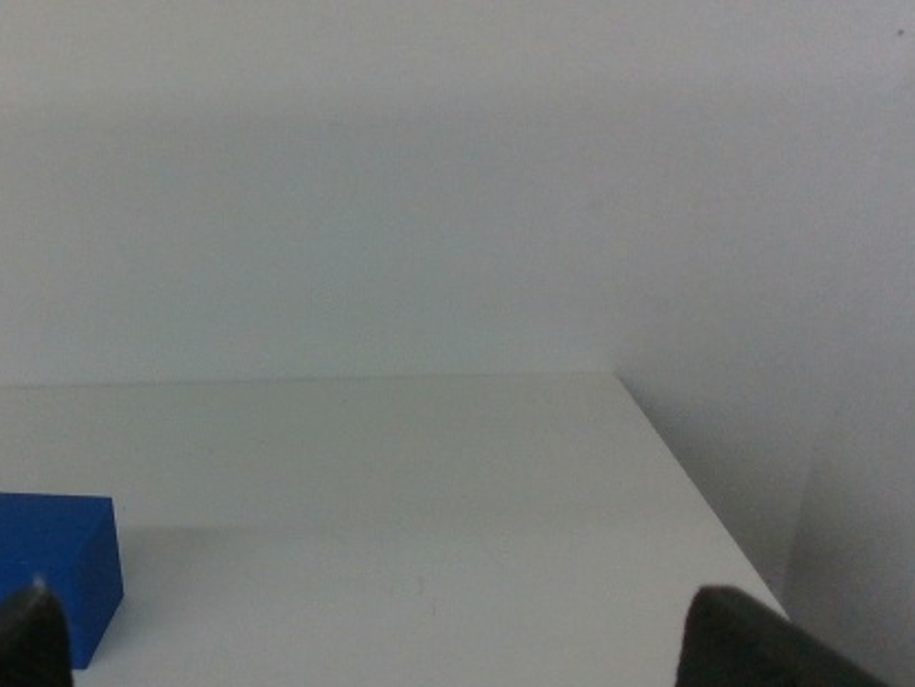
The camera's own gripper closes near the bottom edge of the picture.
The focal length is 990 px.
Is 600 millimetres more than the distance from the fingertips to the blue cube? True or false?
True

